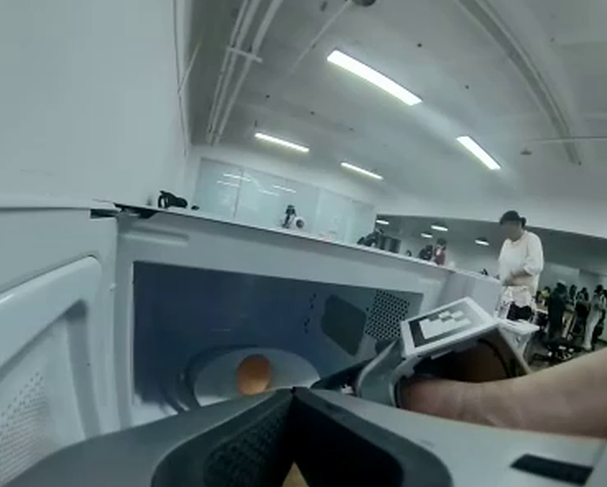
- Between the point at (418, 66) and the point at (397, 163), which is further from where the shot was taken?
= point at (397, 163)
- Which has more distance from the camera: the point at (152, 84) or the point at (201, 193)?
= point at (201, 193)
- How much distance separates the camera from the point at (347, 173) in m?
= 5.98
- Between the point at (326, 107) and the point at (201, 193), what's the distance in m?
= 3.20
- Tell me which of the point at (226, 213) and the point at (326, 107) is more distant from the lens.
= point at (226, 213)
